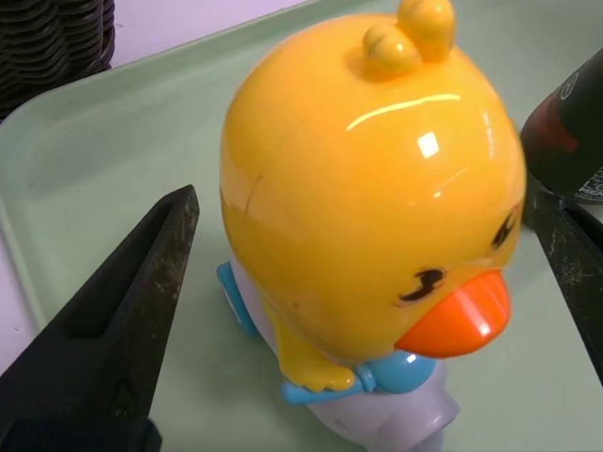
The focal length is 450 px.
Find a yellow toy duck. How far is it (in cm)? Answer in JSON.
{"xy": [371, 192], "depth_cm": 5.7}
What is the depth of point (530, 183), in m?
0.169
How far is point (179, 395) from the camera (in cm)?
14.7
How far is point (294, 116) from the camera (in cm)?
6.1
